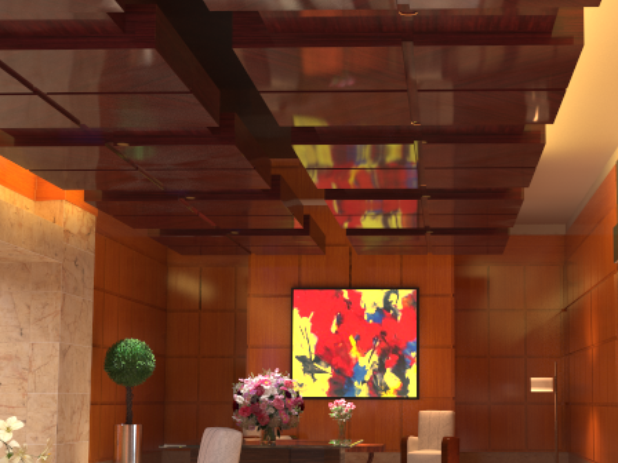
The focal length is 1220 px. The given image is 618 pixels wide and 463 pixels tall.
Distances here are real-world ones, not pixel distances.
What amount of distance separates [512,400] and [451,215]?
24.0ft

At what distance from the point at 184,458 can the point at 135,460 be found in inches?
186

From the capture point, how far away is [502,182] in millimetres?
12095

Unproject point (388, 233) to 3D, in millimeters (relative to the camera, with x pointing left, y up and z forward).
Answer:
(-1051, -29, 16107)

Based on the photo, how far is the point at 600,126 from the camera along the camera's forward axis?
44.4 ft

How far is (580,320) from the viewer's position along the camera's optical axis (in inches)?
720

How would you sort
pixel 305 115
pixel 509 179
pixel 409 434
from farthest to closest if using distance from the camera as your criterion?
pixel 409 434, pixel 509 179, pixel 305 115

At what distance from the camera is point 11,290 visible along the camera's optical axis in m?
14.8

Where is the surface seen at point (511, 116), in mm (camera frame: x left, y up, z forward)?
(-1546, 881, 9284)

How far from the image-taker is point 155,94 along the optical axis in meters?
8.83

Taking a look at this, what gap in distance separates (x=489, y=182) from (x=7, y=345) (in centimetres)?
621

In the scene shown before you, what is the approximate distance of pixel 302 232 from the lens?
1623cm

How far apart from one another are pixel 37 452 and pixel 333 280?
20.0 ft

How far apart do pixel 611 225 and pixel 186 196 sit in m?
5.20

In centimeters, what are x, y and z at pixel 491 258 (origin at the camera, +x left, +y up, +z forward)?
(-318, -47, 2110)

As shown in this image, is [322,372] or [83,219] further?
[322,372]

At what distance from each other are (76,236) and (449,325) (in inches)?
247

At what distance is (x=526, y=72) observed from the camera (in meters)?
8.04

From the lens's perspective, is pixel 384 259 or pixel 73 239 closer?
pixel 73 239

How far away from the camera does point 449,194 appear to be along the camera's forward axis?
519 inches

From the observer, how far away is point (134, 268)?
19411mm

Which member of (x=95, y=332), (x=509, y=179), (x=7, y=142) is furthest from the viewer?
(x=95, y=332)

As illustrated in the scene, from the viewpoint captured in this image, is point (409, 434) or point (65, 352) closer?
point (65, 352)
